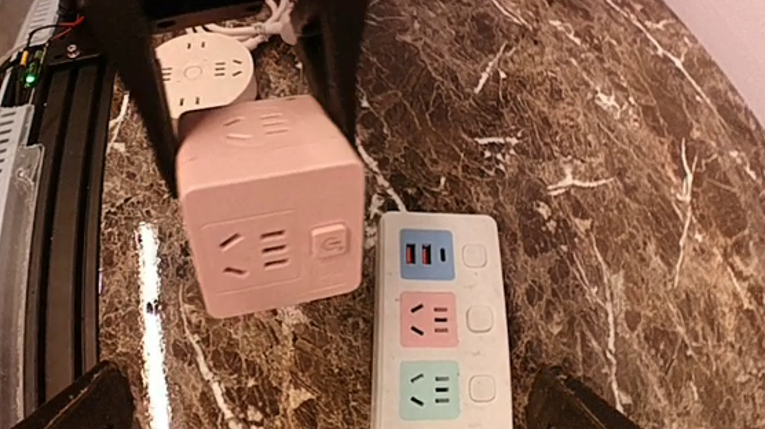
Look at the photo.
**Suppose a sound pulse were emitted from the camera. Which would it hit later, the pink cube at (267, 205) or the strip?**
the strip

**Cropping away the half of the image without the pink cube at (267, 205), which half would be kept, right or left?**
left

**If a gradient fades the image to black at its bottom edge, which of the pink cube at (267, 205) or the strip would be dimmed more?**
the strip

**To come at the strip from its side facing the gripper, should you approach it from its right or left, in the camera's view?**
left

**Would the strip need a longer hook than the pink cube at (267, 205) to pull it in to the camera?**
yes

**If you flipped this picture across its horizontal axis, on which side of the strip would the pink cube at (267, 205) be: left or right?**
left

